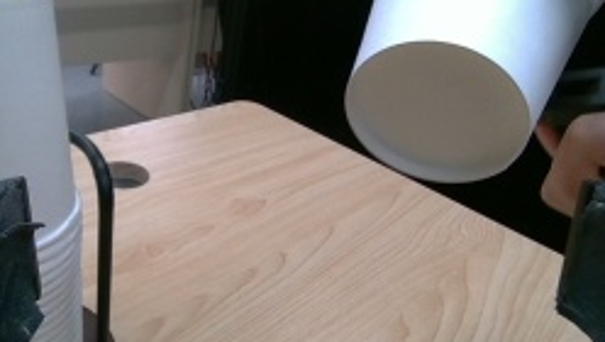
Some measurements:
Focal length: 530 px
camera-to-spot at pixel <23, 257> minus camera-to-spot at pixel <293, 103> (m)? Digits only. -1.444
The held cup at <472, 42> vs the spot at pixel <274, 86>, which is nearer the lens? held cup at <472, 42>
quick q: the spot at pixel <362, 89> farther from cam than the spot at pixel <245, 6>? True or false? False
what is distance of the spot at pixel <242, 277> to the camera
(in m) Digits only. 0.373
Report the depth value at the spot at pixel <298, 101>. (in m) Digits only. 1.503
